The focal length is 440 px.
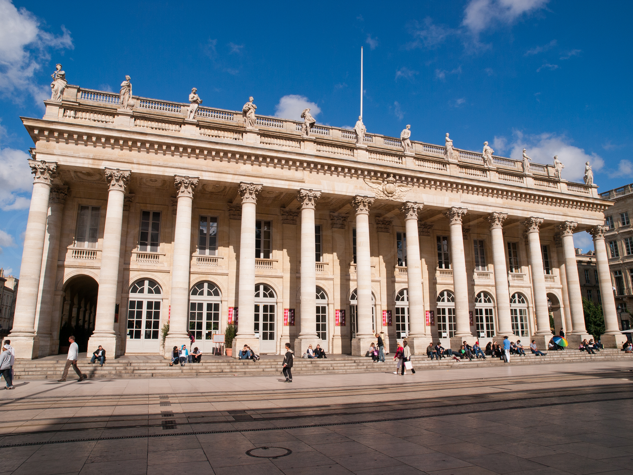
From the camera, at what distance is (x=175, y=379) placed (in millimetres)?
17453

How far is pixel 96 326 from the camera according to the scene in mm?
20875

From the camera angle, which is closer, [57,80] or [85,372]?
[85,372]

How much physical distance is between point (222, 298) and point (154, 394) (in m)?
14.4

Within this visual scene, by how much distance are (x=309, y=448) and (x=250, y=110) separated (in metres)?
22.2

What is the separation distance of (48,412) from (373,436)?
7.06 metres

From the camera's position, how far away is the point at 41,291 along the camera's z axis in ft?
75.8

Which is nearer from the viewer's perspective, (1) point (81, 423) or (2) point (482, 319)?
(1) point (81, 423)

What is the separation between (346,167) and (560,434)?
68.8 feet

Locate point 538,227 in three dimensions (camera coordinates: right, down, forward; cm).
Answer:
(1705, -78, 3381)

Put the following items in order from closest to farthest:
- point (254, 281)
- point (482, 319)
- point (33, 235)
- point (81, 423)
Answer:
point (81, 423)
point (33, 235)
point (254, 281)
point (482, 319)

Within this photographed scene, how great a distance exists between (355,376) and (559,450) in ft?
44.4

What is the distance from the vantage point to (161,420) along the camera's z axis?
856 cm

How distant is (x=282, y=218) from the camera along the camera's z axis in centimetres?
2897

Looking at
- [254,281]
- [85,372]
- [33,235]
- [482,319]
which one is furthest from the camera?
[482,319]

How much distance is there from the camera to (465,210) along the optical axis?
2955 centimetres

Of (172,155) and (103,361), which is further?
(172,155)

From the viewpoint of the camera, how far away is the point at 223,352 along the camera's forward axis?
995 inches

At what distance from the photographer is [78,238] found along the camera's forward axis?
25.2m

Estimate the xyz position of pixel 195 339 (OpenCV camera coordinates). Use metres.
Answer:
(-7.04, 5.92, 25.56)

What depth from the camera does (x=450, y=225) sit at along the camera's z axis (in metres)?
29.3

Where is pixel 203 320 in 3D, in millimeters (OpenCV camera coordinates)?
(-6738, 4935, 26266)

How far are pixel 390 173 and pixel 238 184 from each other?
9.55 meters
